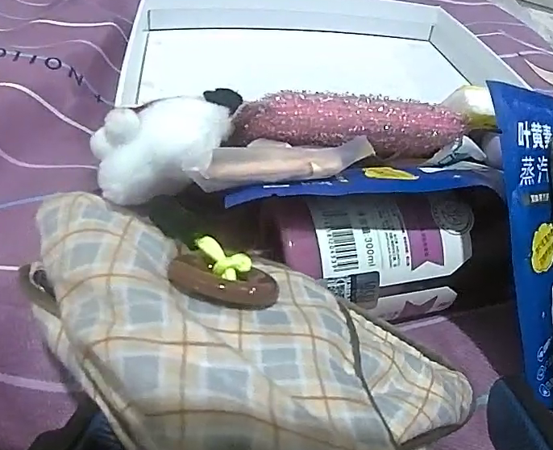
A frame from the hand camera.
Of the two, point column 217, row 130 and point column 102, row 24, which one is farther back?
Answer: Point column 102, row 24.
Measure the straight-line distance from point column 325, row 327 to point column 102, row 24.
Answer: 334 mm.
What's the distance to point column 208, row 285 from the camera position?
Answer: 96 mm.
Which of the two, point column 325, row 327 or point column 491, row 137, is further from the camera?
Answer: Point column 491, row 137.
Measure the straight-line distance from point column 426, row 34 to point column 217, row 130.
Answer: 323 mm.
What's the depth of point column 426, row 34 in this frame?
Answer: 424 mm.
